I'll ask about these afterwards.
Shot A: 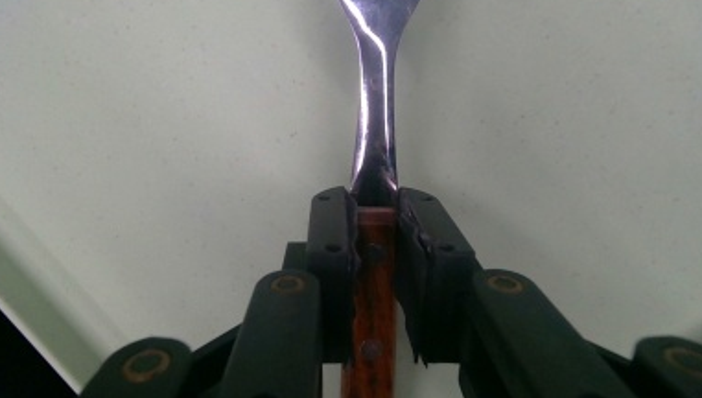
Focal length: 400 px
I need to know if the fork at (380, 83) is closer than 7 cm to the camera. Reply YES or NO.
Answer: NO
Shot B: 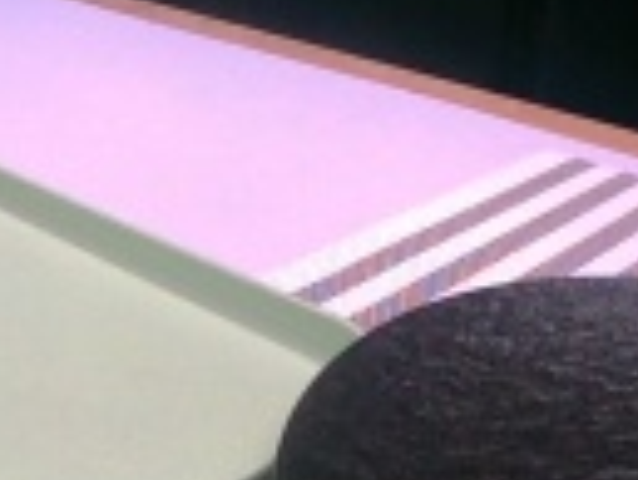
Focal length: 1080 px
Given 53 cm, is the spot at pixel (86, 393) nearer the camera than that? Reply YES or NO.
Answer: YES
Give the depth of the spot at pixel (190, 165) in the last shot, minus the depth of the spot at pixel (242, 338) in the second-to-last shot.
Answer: 38.8 cm
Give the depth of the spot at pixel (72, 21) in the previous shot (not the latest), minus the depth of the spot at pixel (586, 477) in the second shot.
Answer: -11.7 cm
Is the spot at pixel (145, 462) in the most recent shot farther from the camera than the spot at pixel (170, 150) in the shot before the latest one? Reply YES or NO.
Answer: YES
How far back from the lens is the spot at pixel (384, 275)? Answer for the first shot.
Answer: ~8.9 cm
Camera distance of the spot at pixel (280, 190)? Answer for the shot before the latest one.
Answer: ~12.5 cm
